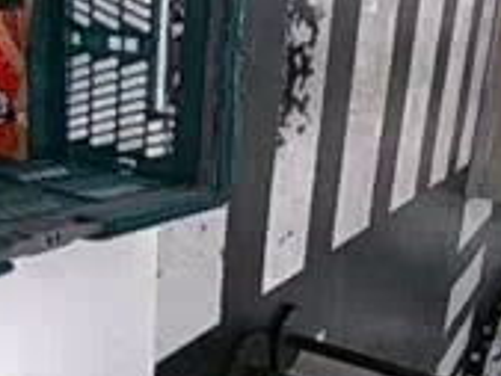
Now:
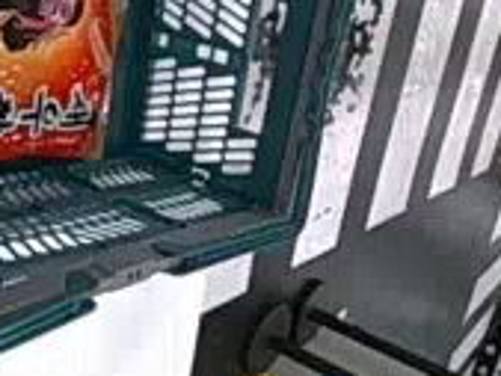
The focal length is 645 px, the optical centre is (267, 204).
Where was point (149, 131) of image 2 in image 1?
[72, 130]
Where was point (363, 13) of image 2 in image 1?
[299, 34]
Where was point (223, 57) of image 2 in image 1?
[133, 45]
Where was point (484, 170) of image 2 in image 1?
[441, 178]
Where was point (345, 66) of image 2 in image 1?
[289, 87]
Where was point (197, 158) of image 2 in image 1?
[121, 148]
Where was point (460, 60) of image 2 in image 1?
[403, 72]
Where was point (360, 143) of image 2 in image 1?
[315, 164]
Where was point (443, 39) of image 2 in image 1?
[382, 53]
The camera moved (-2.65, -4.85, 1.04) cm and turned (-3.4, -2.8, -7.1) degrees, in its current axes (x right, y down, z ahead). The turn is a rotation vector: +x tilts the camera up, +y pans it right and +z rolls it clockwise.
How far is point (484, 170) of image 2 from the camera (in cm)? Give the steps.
In image 1: (441, 178)
Lens distortion: small
Corrected for the turn = (441, 178) rotated by (3.4, 2.8, 7.1) degrees = (480, 163)
Parallax in y = 163 − 170 = -7 px, too small to triangulate
Depth by eye ≈ 520.5 cm
